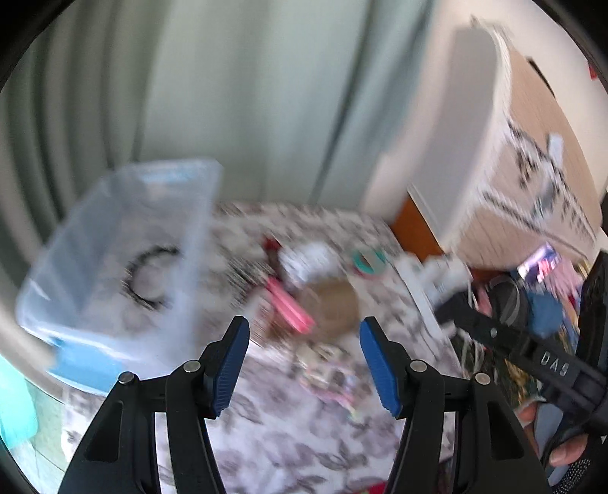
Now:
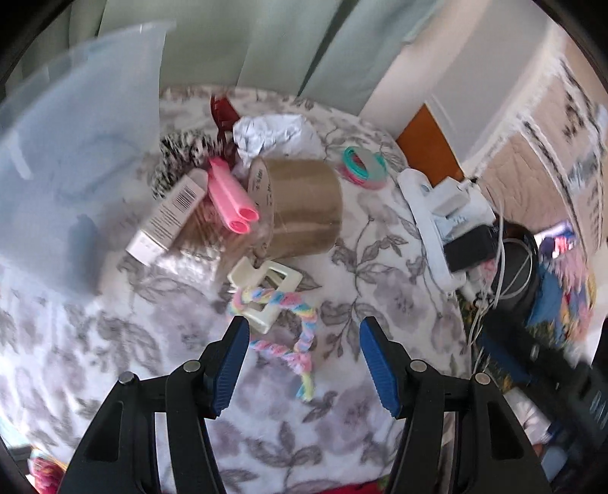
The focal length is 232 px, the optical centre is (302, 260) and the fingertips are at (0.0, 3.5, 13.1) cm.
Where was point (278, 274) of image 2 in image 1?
[326, 352]
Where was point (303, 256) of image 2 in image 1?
[339, 336]
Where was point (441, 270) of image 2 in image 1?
[434, 326]
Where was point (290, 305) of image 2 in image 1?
[338, 368]
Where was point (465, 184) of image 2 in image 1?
[444, 258]
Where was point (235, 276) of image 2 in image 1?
[300, 355]
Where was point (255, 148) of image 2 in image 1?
[302, 276]
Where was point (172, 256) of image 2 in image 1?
[262, 349]
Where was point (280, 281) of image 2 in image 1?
[328, 356]
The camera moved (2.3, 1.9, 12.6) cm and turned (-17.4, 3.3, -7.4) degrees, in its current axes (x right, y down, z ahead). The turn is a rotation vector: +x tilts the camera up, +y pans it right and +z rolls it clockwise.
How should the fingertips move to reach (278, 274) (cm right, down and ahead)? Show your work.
Match in image 1: (326, 352)
Lens distortion: small
Without the rotation = (326, 352) rotated by (17.4, -3.3, 7.4) degrees = (305, 278)
Shift in x = 305 - 278 = 27 px
Pixels from centre = 305 - 302 = 3 px
Depth = (focal length · move right - pixels from centre · move ahead) / shift = (232 · 2.3 - 3 · 12.6) / 27 = (533.6 - 37.8) / 27 = 495.8 / 27 = 18.4 cm
Right of the camera = (x - centre x) · depth / focal length = (278 - 302) · 18.4 / 232 = -1.9 cm
Down from the camera = (y - centre y) · depth / focal length = (274 - 260) · 18.4 / 232 = 1.1 cm
Offset = (right, down, depth) - fingertips = (-1.9, 1.1, 18.4) - (0.0, 3.5, 13.1) = (-1.9, -2.4, 5.3) cm
Between the fingers? no
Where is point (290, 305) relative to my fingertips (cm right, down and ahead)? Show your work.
Match in image 1: (338, 368)
Lens distortion: too large to triangulate
Estimated depth ≈ 14.3 cm
Right of the camera = (x - centre x) · depth / focal length = (290 - 302) · 14.3 / 232 = -0.7 cm
Down from the camera = (y - centre y) · depth / focal length = (305 - 260) · 14.3 / 232 = 2.8 cm
Offset = (right, down, depth) - fingertips = (-0.7, 2.8, 14.3) - (0.0, 3.5, 13.1) = (-0.7, -0.7, 1.2) cm
Between the fingers? maybe
